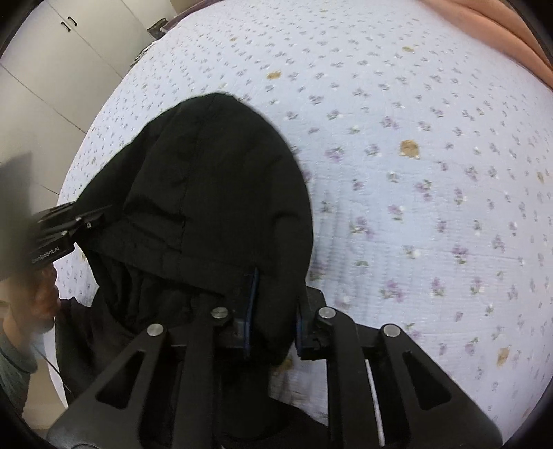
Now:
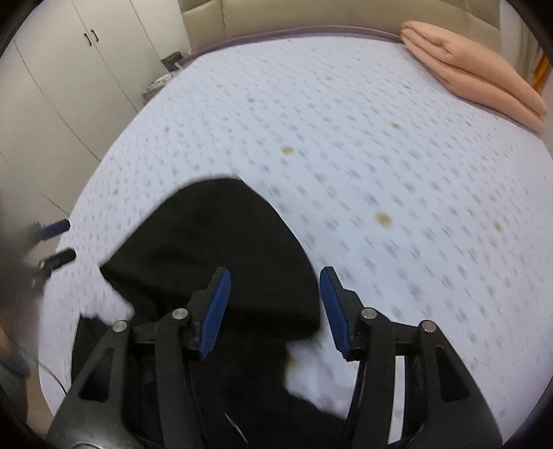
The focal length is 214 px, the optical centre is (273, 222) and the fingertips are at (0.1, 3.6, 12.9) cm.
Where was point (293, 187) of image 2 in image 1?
[279, 112]
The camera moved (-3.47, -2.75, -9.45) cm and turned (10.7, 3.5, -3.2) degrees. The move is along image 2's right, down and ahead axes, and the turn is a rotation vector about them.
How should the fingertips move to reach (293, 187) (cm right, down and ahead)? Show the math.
Match in image 1: (279, 112)
Lens distortion: too large to triangulate
Depth ≈ 35.0 cm
Right of the camera = (x − centre x) × depth ÷ focal length = (293 − 273) × 35.0 ÷ 214 = 3.3 cm
Down from the camera = (y − centre y) × depth ÷ focal length = (187 − 222) × 35.0 ÷ 214 = -5.7 cm
From the fingertips = (right, down, depth) − fingertips = (3.3, -5.7, 35.0) − (0.1, 3.6, 12.9) = (3.2, -9.3, 22.1) cm
Between the fingers? no
